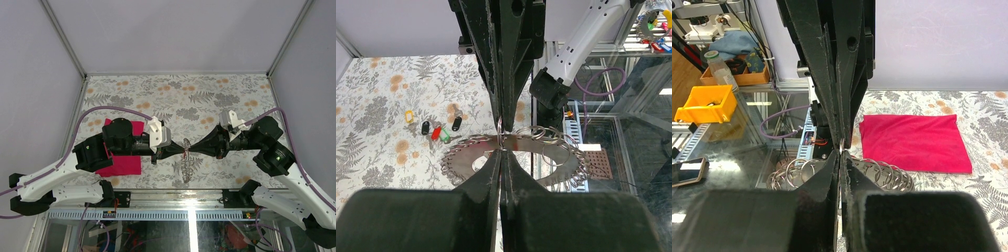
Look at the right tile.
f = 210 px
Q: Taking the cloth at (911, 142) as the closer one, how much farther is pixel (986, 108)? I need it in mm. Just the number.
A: 109
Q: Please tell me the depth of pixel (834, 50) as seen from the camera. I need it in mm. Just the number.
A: 150
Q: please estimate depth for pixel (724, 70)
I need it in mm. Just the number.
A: 750
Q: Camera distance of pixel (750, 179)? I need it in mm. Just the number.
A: 562
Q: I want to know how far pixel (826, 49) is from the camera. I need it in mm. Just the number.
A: 147
